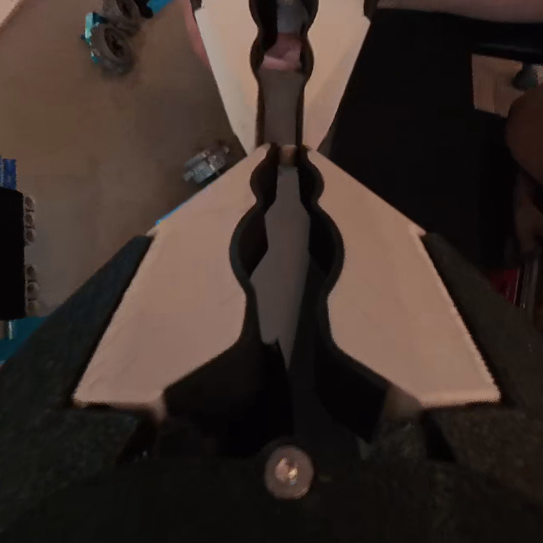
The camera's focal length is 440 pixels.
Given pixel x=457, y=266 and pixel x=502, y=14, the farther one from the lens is pixel x=502, y=14.
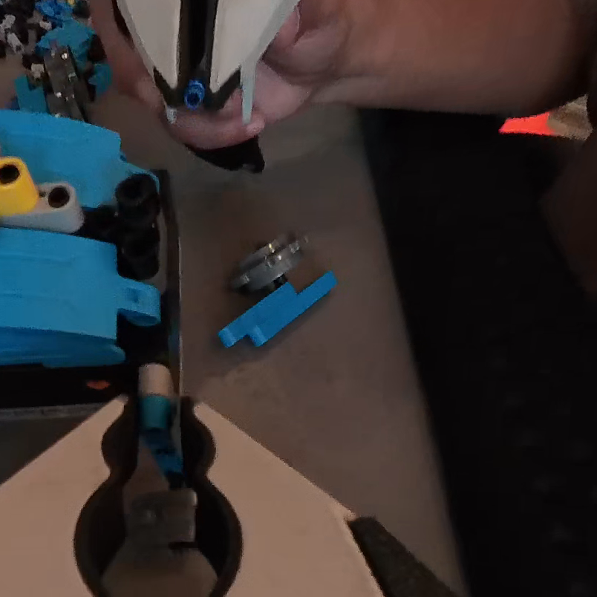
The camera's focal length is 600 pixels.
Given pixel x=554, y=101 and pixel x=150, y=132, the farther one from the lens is pixel x=554, y=101.
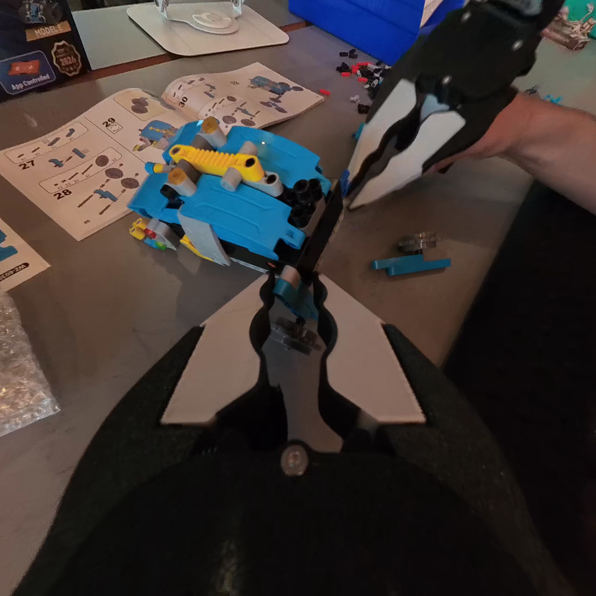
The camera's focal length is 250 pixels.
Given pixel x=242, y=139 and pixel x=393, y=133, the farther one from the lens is pixel x=393, y=133.
